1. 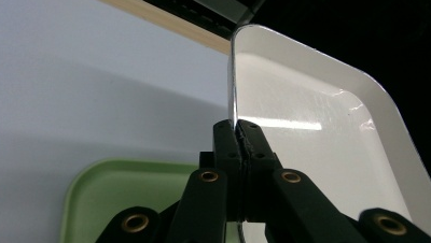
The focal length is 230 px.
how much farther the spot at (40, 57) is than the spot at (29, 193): 6 cm
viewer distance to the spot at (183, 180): 22 cm
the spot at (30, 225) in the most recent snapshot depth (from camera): 14 cm
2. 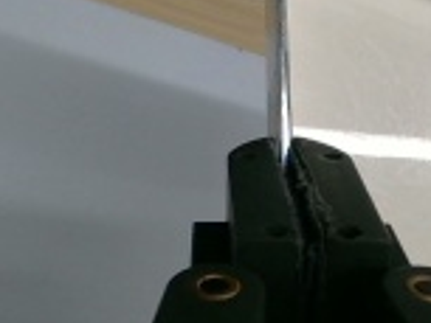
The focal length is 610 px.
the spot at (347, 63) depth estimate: 17 cm
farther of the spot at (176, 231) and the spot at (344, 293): The spot at (176, 231)
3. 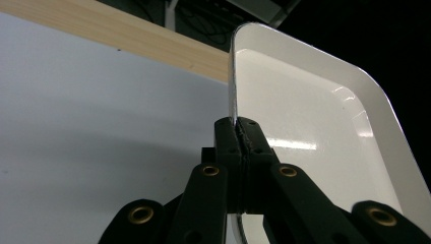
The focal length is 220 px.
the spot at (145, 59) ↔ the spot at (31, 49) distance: 10 cm
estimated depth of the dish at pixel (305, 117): 19 cm
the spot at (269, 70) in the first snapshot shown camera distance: 19 cm
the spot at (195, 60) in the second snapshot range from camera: 36 cm
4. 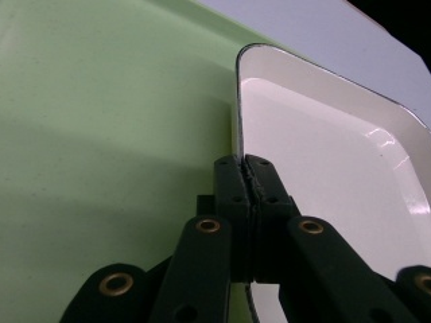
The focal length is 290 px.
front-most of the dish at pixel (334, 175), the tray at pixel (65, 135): The tray
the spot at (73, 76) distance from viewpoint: 13 cm
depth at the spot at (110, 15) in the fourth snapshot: 16 cm
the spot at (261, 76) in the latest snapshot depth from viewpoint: 19 cm
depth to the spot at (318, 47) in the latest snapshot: 31 cm
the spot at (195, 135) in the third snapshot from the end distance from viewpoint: 32 cm
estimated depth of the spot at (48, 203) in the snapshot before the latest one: 15 cm
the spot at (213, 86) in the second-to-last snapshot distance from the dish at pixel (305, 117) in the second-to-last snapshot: 14 cm
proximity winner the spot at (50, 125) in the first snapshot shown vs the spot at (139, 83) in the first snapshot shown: The spot at (50, 125) in the first snapshot shown
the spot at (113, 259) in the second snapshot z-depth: 25 cm
